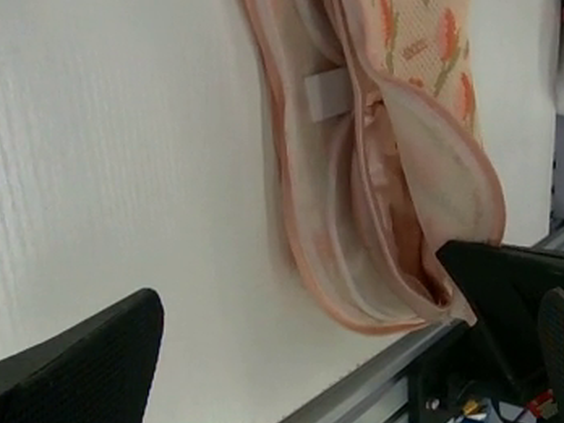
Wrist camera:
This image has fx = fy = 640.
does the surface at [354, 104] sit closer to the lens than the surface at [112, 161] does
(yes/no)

no

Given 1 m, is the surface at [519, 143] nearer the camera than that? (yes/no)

yes

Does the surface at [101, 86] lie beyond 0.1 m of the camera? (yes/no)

yes

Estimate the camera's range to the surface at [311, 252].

0.309 m

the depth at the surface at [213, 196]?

0.288 m

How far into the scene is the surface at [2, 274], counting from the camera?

0.223 m

